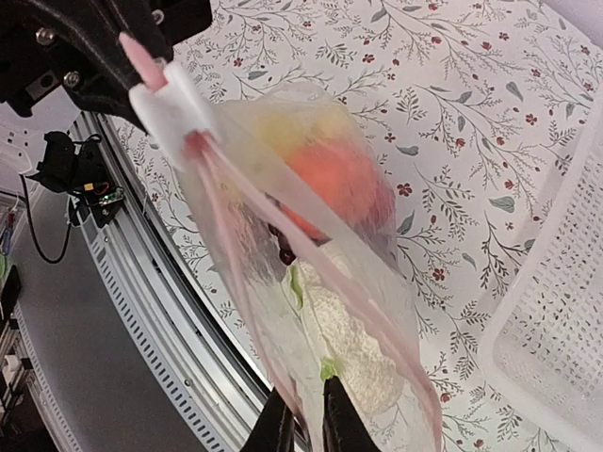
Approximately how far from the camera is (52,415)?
0.477 m

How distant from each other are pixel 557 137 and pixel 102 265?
0.714m

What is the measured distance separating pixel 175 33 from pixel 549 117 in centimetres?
43.1

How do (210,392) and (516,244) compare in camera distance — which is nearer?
(516,244)

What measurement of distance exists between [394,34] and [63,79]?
44.3cm

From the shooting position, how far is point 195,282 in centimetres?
41.7

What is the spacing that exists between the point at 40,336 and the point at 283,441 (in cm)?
75.5

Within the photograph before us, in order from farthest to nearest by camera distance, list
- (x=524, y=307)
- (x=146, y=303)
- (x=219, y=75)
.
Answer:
(x=219, y=75)
(x=146, y=303)
(x=524, y=307)

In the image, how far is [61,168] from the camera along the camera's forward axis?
0.399m

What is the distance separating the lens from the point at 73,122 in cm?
59.0

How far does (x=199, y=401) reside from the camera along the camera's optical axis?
385 millimetres

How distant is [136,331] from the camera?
0.433 metres

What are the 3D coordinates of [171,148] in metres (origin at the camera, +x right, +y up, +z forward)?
(-0.029, 0.017, 0.067)

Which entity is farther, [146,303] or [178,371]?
[146,303]

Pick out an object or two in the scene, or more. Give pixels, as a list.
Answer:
- pink zipper (226, 217)

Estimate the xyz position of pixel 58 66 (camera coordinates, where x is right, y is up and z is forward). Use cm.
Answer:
(-8.7, 5.6, 8.2)

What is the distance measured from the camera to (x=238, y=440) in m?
0.359

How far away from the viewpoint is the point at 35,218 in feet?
1.891
